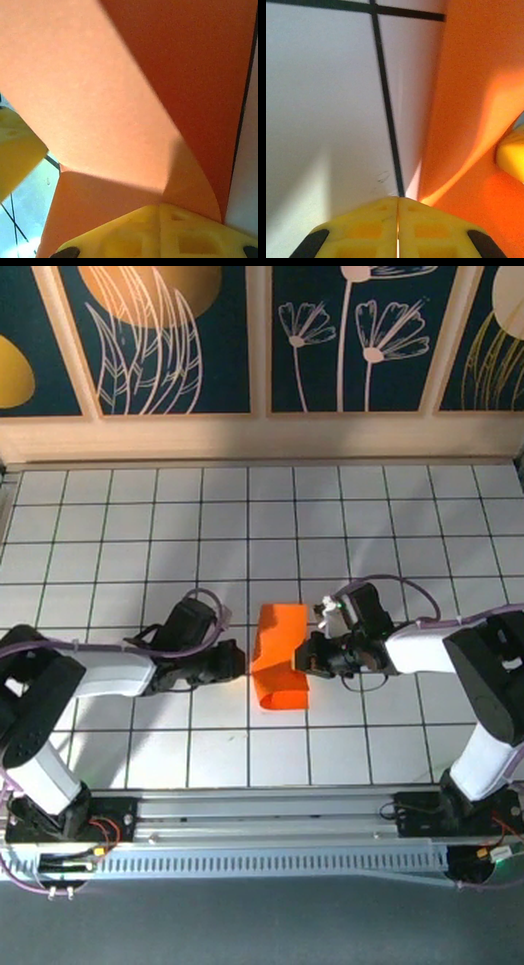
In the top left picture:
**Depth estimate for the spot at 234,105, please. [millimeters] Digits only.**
64

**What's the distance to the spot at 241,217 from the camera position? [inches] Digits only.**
2.8

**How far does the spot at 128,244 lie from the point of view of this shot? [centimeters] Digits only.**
7.3

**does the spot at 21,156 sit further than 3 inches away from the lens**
Yes

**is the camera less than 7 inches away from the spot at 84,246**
Yes

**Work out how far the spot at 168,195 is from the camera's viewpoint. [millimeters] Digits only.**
89

